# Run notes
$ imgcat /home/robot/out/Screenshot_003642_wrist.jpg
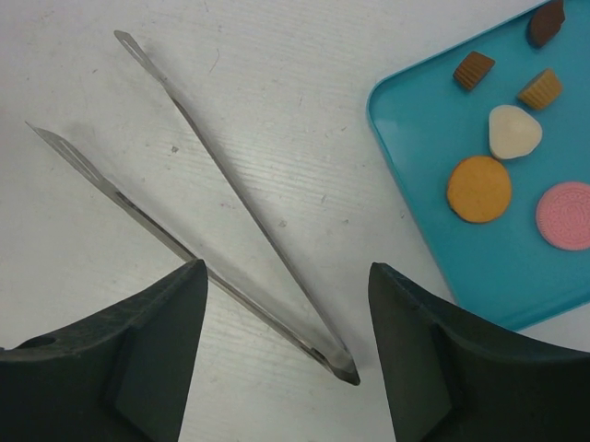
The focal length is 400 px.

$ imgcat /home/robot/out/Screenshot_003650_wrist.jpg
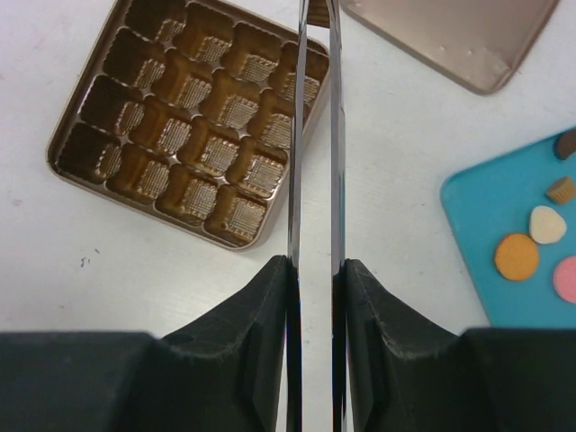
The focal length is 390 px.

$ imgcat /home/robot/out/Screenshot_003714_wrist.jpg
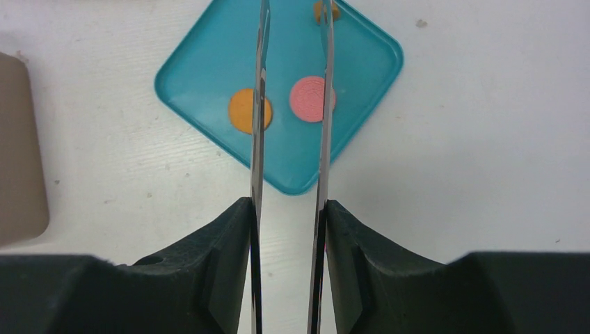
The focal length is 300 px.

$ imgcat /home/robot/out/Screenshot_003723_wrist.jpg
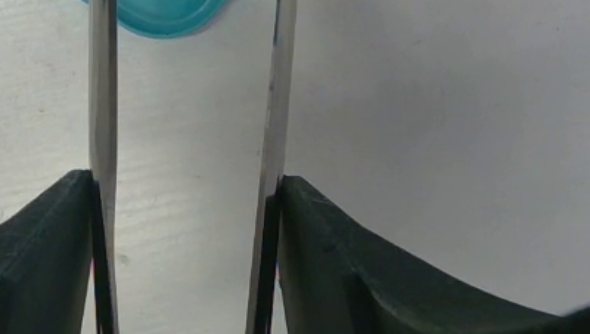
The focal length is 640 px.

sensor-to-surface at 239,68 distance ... 21.9 cm
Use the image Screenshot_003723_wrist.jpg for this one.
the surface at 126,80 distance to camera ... 21.5 cm
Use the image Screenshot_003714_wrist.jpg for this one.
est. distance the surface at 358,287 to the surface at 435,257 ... 27.4 cm
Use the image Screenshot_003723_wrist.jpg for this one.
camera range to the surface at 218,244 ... 23.6 cm
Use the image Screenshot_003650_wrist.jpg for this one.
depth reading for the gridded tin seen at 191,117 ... 36.2 cm
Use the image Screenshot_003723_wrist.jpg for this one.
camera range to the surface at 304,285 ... 11.5 cm
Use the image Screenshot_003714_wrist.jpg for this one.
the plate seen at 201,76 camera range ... 29.7 cm
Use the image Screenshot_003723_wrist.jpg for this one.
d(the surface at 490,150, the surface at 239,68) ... 9.3 cm
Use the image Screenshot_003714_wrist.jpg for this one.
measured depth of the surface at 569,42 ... 30.2 cm
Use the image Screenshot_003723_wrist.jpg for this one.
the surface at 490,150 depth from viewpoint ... 23.8 cm
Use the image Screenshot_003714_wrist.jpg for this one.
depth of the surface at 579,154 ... 30.4 cm
